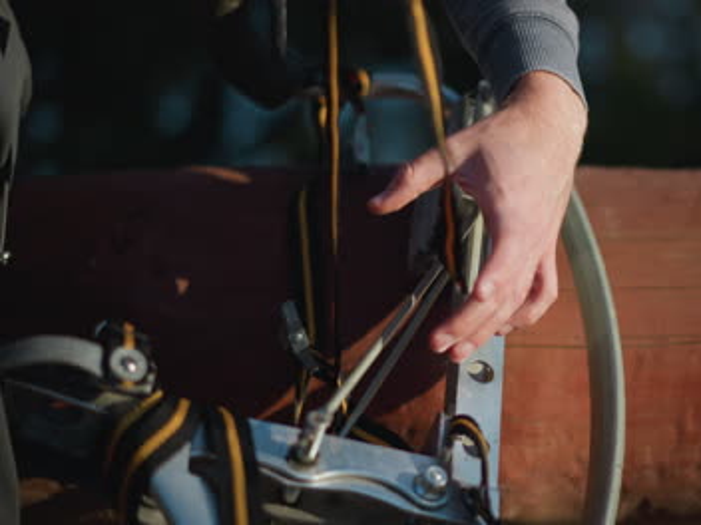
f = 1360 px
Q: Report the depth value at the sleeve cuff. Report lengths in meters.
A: In this image, the depth of the sleeve cuff is roughly 0.857 m.
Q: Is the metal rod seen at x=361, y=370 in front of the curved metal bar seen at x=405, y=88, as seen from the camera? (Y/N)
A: Y
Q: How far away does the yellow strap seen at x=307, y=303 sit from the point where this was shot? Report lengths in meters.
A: Judging by eye, the yellow strap seen at x=307, y=303 is 0.902 m from the camera.
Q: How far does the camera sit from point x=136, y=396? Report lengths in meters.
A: The camera is separated from point x=136, y=396 by 0.809 m.
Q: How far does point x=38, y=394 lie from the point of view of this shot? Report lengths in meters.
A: In this image, the depth of point x=38, y=394 is roughly 0.807 m.
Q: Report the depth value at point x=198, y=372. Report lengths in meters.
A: Seen from the camera, point x=198, y=372 lies at a depth of 0.926 m.
